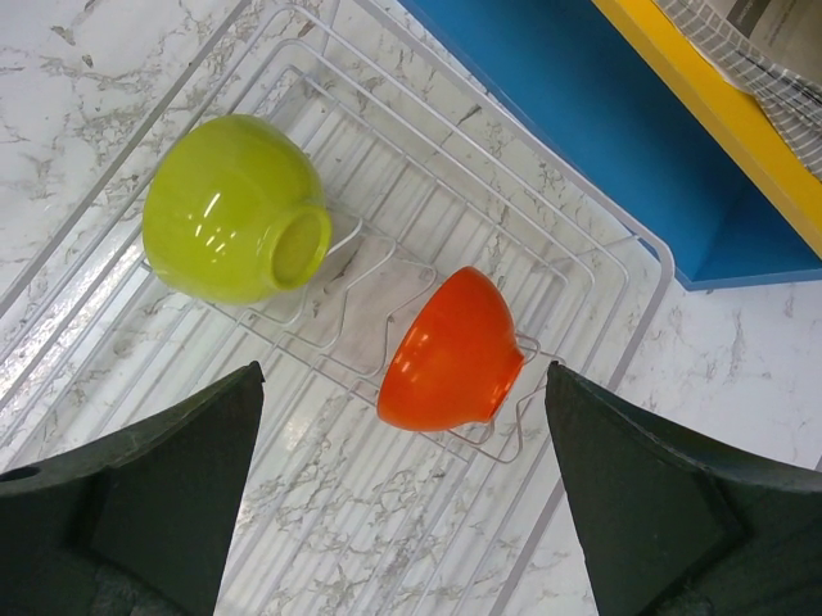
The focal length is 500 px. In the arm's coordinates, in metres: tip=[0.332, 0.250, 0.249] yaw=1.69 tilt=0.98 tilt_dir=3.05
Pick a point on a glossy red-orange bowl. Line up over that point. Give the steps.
Glossy red-orange bowl: pixel (457, 362)
Where the gripper would land: (312, 361)
Error right in the image ≈ 0.066 m
Error up in the image ≈ 0.001 m
Image right, in the arm's axes = (cos(yaw), sin(yaw)) = (cos(1.69), sin(1.69)) = (-0.119, 0.993)
Image up, in the arm's axes = (-sin(yaw), cos(yaw)) = (-0.993, -0.119)
Move = error right × image right + error up × image up = 0.066 × (-0.119, 0.993) + 0.001 × (-0.993, -0.119) = (-0.009, 0.065) m
Target = tip + move = (0.332, 0.250) + (-0.009, 0.065) = (0.323, 0.315) m
Length of the move = √((-0.009)² + 0.065²) = 0.066 m
Lined up to begin with (within 0.02 m)? 0.066 ≥ 0.02, so no
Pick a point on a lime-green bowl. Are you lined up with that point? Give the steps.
Lime-green bowl: pixel (235, 217)
Where the gripper would land: (312, 361)
Error right in the image ≈ -0.051 m
Error up in the image ≈ 0.075 m
Image right, in the arm's axes = (cos(yaw), sin(yaw)) = (cos(1.69), sin(1.69)) = (-0.119, 0.993)
Image up, in the arm's axes = (-sin(yaw), cos(yaw)) = (-0.993, -0.119)
Move = error right × image right + error up × image up = -0.051 × (-0.119, 0.993) + 0.075 × (-0.993, -0.119) = (-0.068, -0.060) m
Target = tip + move = (0.332, 0.250) + (-0.068, -0.060) = (0.264, 0.190) m
Length of the move = √((-0.068)² + (-0.060)²) = 0.091 m
Lined up (within 0.02 m)? 0.091 ≥ 0.02, so no
